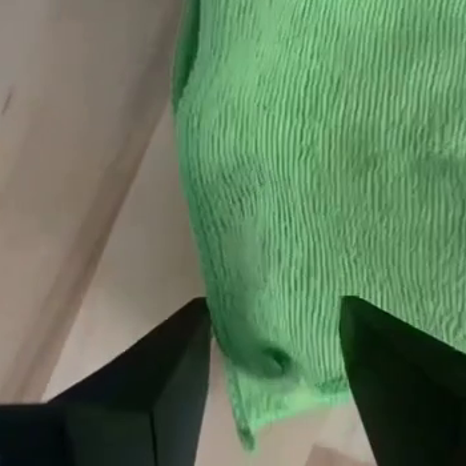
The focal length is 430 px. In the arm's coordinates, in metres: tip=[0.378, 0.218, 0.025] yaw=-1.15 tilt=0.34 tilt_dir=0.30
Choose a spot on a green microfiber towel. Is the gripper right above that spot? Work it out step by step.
Green microfiber towel: pixel (420, 133)
Where the gripper would land: (277, 306)
Offset right in the picture ≈ 0.039 m
Offset up in the picture ≈ 0.048 m
Picture right, in the arm's axes = (cos(yaw), sin(yaw)) = (cos(-1.15), sin(-1.15)) = (0.408, -0.913)
Picture up, in the arm's axes = (-sin(yaw), cos(yaw)) = (0.913, 0.408)
Move = offset right · picture right + offset up · picture up = 0.039 · (0.408, -0.913) + 0.048 · (0.913, 0.408) = (0.060, -0.016) m
New position = tip + move = (0.378, 0.218) + (0.060, -0.016) = (0.438, 0.202) m
Distance to move = √(0.060² + (-0.016)²) = 0.062 m
Lined up (within 0.02 m)? 0.062 ≥ 0.02, so no
